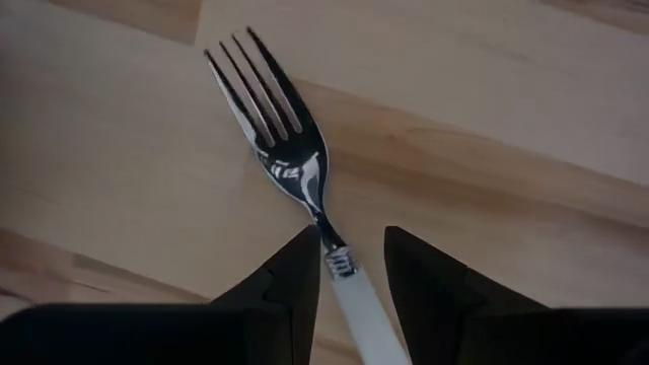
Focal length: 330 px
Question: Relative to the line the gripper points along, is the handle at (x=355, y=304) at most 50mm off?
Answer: Yep

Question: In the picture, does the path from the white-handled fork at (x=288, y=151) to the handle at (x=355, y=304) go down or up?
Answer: down

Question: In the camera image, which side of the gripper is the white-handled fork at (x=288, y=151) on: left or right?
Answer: left

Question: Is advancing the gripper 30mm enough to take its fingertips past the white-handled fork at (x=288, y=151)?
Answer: Yep

